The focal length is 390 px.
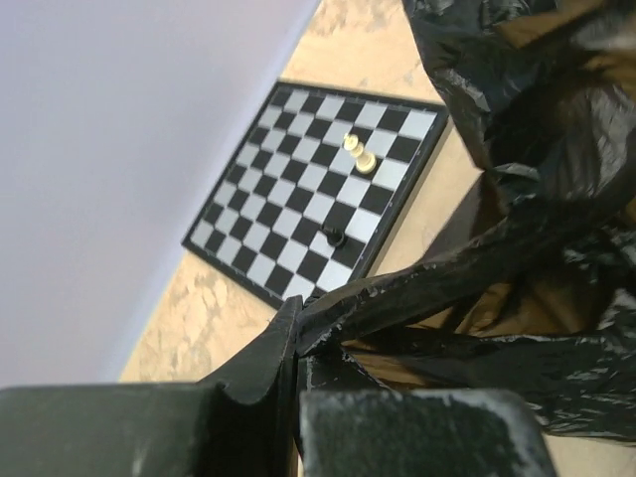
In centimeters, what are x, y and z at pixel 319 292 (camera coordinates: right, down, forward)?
(-0.6, 6.0, 46.0)

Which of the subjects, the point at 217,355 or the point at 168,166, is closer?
the point at 217,355

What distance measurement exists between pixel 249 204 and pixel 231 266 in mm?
96

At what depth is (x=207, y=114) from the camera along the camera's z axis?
63.8 centimetres

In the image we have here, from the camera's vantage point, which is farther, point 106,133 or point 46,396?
point 106,133

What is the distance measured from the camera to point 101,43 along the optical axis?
0.50 m

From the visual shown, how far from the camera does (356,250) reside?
0.46 m

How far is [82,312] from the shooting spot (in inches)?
22.71

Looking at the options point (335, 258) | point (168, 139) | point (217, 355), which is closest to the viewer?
point (335, 258)

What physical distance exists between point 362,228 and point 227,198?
0.805 ft

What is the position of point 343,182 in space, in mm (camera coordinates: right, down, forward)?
(24, -76, 499)

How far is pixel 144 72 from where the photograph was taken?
0.55 meters

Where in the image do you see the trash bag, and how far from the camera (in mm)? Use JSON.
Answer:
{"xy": [427, 288], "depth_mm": 109}

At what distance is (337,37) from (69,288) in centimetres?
57.0

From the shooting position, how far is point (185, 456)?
0.03m

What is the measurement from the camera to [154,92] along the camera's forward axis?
0.56 m

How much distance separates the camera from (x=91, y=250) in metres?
0.56

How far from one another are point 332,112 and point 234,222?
0.21 meters
